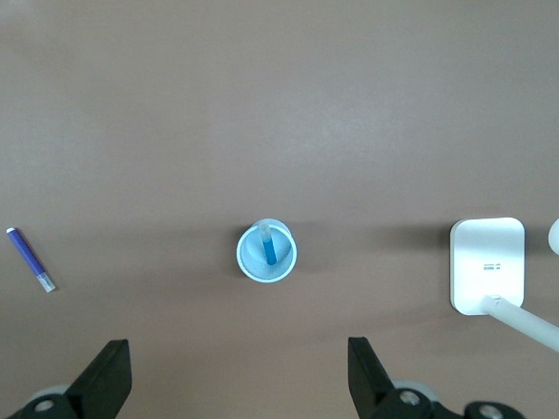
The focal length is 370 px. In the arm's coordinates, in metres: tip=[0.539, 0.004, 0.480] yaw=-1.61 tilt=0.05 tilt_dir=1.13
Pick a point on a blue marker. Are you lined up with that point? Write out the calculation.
Blue marker: pixel (264, 229)
Going straight down, the gripper lands at: (266, 224)
Error right in the image: about -0.003 m
Error up in the image: about -0.008 m
Image right, in the arm's axes = (cos(yaw), sin(yaw)) = (cos(-1.61), sin(-1.61)) = (-0.039, -0.999)
Image up, in the arm's axes = (-sin(yaw), cos(yaw)) = (0.999, -0.039)
Move = error right * image right + error up * image up = -0.003 * (-0.039, -0.999) + (-0.008) * (0.999, -0.039) = (-0.008, 0.003) m
Goal = tip + move = (0.539, 0.004) + (-0.008, 0.003) = (0.531, 0.007) m
Distance to move = sqrt((-0.008)^2 + 0.003^2) = 0.009 m
Lined up (within 0.02 m)? 0.009 < 0.02, so yes
